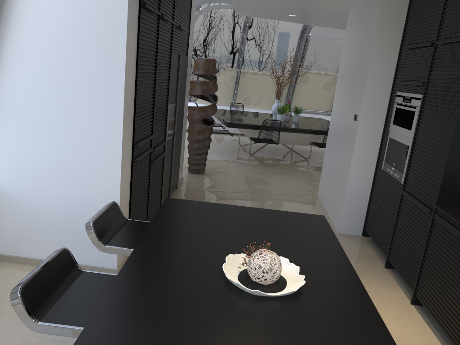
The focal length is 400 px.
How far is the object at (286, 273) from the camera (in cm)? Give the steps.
Edges: (223, 272), (304, 278)
True size: about 33.4 cm
Size in the image = sqrt((304 - 223)^2 + (278 - 272)^2) = 81 px
Distance from the camera = focal length * true size / size in the image = 400 * 33.4 / 81 = 164.9 cm
